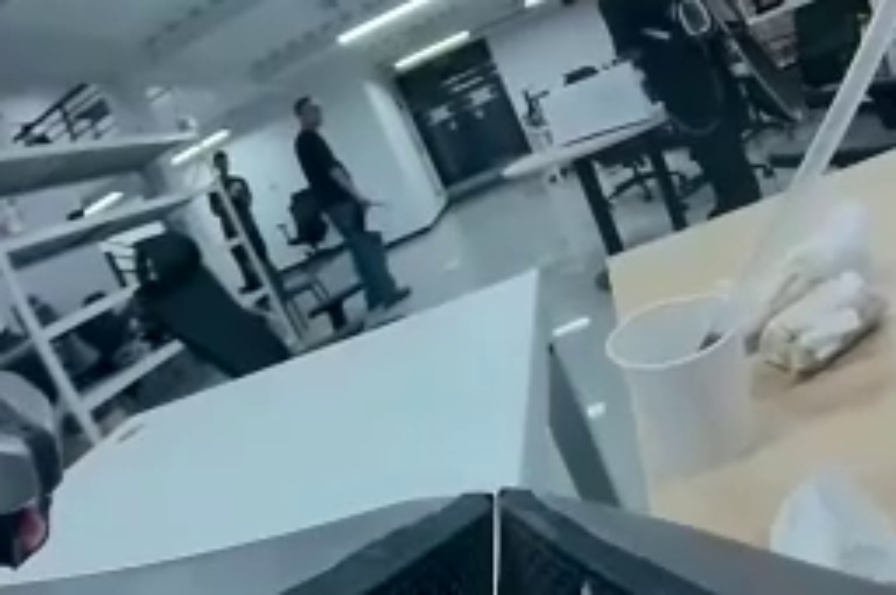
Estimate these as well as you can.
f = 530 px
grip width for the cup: 5.9 cm
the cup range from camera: 23.1 cm
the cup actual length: 9.1 cm
